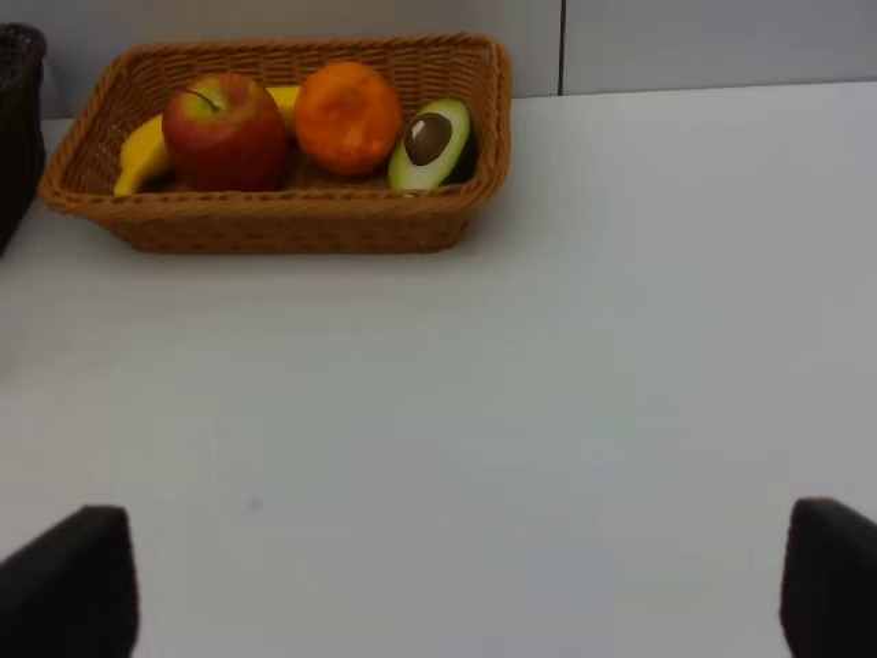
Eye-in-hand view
[INFO] fingertips to the light orange-tan basket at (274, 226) along approach axis (cm): 40.7
[INFO] lateral correction for the light orange-tan basket: left
